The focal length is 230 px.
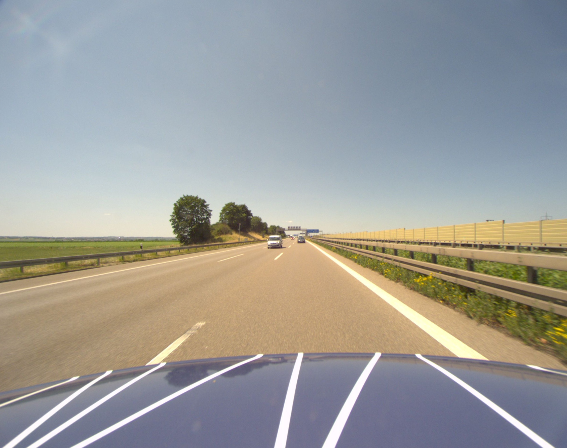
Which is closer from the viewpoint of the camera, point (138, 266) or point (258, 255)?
point (138, 266)

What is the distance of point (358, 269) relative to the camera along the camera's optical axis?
10.5 m

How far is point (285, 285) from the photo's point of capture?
7.75m

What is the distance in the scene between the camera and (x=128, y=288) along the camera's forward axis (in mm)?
8473

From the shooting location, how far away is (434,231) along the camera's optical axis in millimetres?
45790

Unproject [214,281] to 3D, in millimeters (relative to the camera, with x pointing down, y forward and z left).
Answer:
(2269, 9043, 2684)

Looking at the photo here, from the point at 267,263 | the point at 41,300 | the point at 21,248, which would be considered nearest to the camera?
the point at 41,300

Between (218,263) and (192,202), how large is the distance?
4811 centimetres

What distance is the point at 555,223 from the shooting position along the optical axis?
23055 mm

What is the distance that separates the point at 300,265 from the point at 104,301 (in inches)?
339

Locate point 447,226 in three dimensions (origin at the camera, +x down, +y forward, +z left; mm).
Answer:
(535, 41691, -31472)

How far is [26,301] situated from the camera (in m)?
7.14

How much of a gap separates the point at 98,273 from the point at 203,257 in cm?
857

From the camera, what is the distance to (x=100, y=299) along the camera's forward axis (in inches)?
276

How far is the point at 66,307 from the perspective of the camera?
6.37 metres

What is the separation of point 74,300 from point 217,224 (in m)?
65.8

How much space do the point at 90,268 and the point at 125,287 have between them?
8.97 m

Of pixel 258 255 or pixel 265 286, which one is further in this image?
pixel 258 255

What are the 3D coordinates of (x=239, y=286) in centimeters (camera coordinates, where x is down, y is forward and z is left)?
(216, 797, 152)

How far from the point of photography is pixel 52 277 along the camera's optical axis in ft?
39.6

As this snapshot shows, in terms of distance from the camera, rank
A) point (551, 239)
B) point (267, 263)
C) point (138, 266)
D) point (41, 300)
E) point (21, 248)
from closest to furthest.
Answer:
point (41, 300) < point (267, 263) < point (138, 266) < point (551, 239) < point (21, 248)

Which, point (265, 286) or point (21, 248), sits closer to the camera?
point (265, 286)

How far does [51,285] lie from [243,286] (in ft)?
26.5
